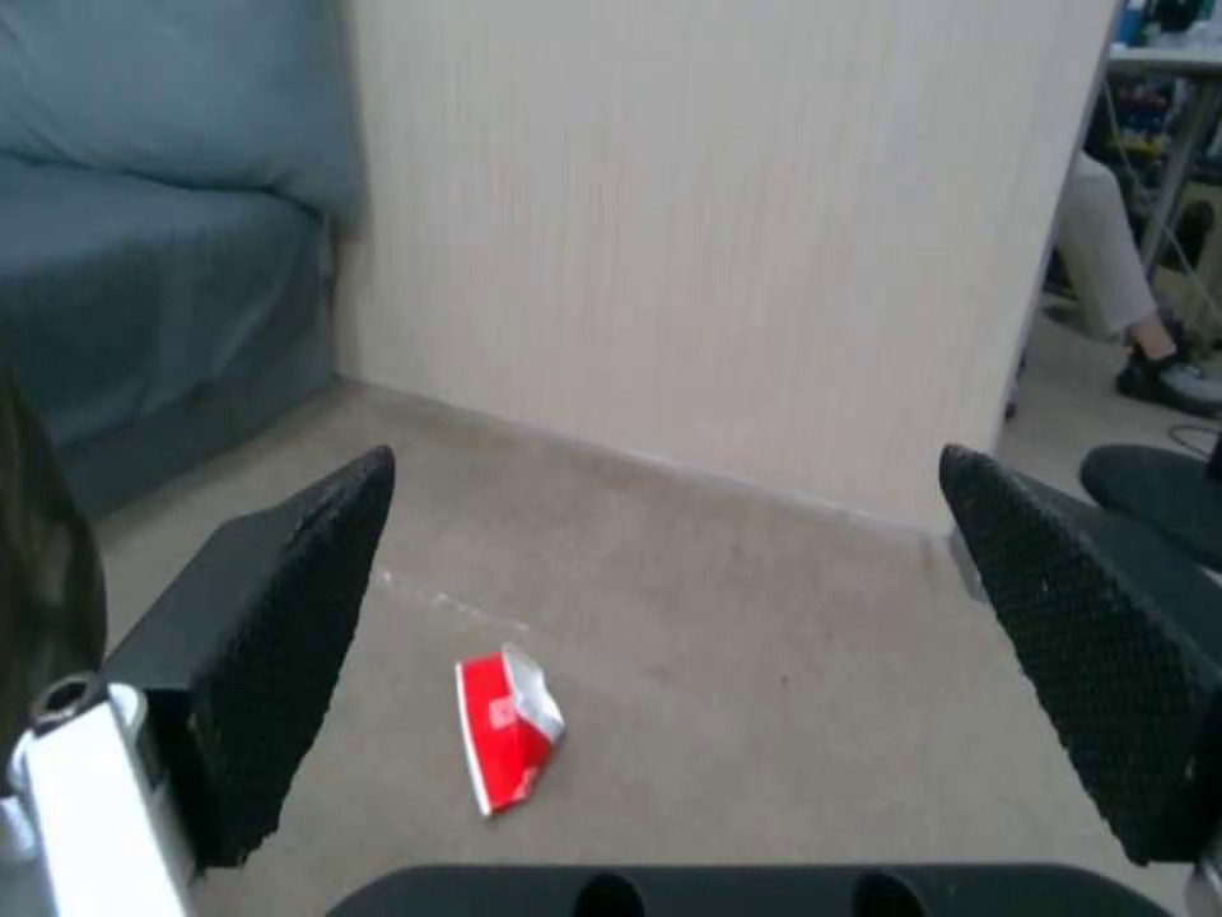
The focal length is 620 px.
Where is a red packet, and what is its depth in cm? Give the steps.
Pixel: (507, 726)
Edges: (463, 741), (562, 715)
Apparent span = sqrt((562 - 463)**2 + (741 - 715)**2) = 102 px
True span ~ 10.3 cm
Distance = focal length * true span / apparent span = 620 * 10.3 / 102 = 62.6 cm
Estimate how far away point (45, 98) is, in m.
1.004
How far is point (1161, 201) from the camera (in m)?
2.346
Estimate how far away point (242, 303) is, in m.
0.968
